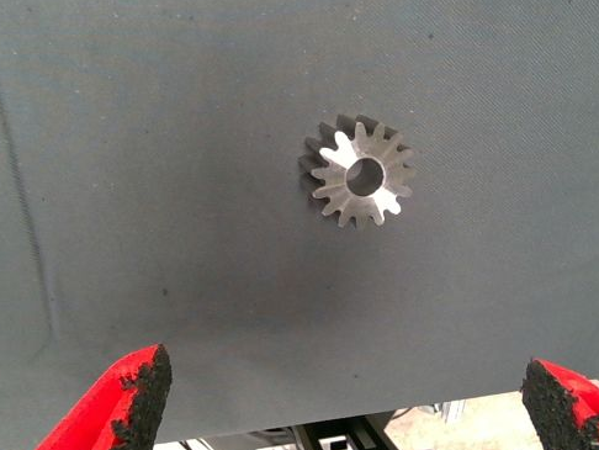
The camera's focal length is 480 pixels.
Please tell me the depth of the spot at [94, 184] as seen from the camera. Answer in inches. 7.4 in.
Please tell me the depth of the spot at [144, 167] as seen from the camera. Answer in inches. 7.4 in.
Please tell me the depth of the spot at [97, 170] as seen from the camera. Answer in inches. 7.3 in.
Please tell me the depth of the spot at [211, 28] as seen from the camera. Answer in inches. 7.0 in.
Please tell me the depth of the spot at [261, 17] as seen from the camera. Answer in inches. 7.1 in.
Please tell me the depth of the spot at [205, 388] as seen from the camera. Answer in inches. 8.9 in.
